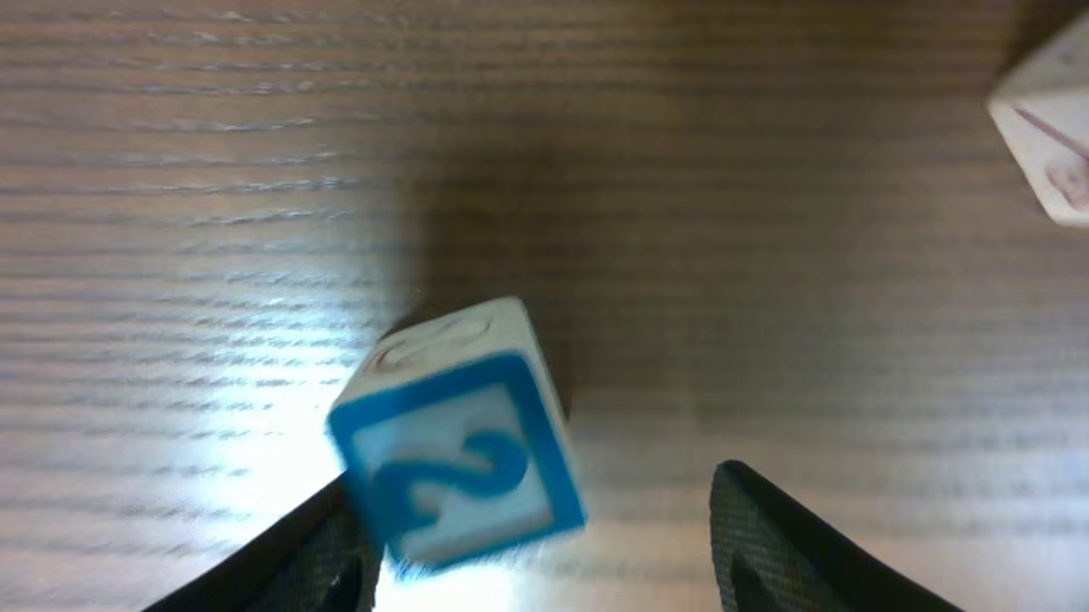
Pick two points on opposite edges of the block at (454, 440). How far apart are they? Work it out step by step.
Physical size: about 3.0 cm
Endpoints: (349, 476), (558, 406)
Size in pixels = sqrt((558 - 349)^2 + (476 - 406)^2) = 220 px
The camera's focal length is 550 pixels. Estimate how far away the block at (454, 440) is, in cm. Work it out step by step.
Distance = focal length * physical size / size in pixels = 550 * 3.0 / 220 = 7.5 cm
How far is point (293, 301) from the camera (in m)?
0.101
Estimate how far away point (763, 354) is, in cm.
11.0
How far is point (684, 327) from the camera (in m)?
0.107
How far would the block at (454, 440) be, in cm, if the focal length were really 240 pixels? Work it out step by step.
Distance = focal length * physical size / size in pixels = 240 * 3.0 / 220 = 3.3 cm
